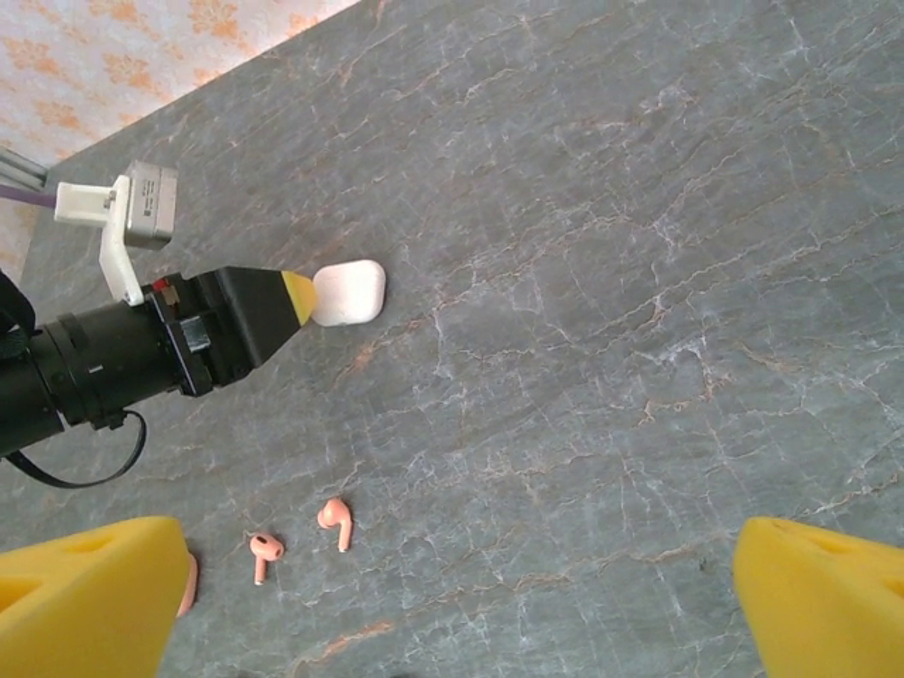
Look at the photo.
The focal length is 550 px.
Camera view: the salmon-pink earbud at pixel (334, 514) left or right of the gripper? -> left
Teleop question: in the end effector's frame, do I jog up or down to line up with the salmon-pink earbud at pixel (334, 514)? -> down
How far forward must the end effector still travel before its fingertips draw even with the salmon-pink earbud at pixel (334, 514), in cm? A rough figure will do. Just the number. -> 19
